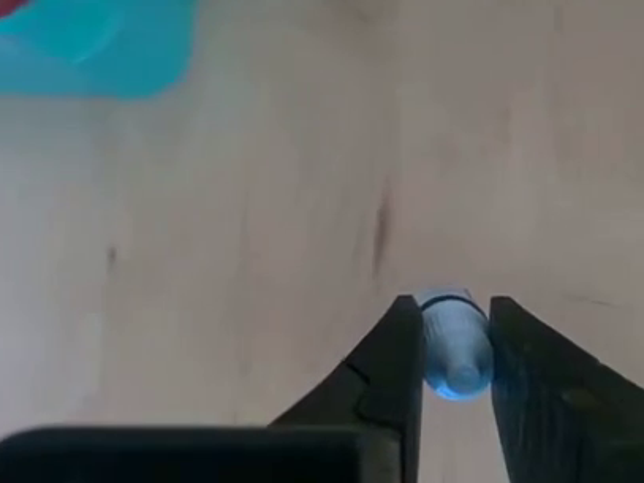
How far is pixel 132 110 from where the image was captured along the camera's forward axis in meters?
0.17

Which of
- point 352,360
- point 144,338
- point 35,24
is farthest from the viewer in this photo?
point 144,338

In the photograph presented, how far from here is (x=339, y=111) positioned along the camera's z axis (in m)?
0.16

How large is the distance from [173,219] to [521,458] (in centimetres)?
12.6

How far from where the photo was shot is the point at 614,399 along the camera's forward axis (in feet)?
0.20

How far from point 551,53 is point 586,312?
0.256 ft

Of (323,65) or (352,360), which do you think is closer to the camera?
(352,360)

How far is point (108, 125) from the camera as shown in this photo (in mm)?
172

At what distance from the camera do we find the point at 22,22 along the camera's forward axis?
123 mm

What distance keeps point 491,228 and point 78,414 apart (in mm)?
140

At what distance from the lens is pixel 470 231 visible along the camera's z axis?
149mm

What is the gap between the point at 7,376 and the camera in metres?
0.18

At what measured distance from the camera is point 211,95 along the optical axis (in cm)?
16.5

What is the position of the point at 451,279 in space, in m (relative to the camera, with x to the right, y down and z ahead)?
(0.039, 0.011, 0.150)

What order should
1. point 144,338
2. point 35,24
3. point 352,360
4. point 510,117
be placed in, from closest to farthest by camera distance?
point 352,360 → point 35,24 → point 510,117 → point 144,338

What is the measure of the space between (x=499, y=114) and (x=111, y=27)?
107mm

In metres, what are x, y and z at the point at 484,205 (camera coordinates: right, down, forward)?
(0.049, -0.011, 0.148)

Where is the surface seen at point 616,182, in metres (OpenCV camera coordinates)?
(0.087, -0.017, 0.141)

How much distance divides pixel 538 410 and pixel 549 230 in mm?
91

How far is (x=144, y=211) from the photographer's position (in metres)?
0.17

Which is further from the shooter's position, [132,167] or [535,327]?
[132,167]

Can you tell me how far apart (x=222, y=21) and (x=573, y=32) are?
0.11 meters
